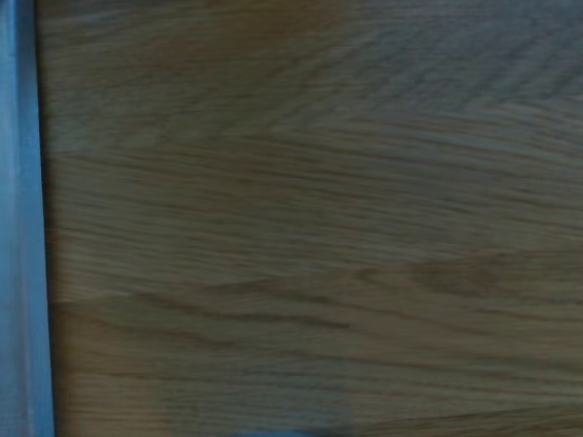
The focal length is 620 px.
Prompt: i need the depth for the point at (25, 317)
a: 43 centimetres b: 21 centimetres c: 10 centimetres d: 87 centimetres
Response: b

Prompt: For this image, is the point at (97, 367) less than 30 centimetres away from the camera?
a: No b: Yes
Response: b

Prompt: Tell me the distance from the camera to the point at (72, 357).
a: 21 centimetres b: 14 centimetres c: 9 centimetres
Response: a

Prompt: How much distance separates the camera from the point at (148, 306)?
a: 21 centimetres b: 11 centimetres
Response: a

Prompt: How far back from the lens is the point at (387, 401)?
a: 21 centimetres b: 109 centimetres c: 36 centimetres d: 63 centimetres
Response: a

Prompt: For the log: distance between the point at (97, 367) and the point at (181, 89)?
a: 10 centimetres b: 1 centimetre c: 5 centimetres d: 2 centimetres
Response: a

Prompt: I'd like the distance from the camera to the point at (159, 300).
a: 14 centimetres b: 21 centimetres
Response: b

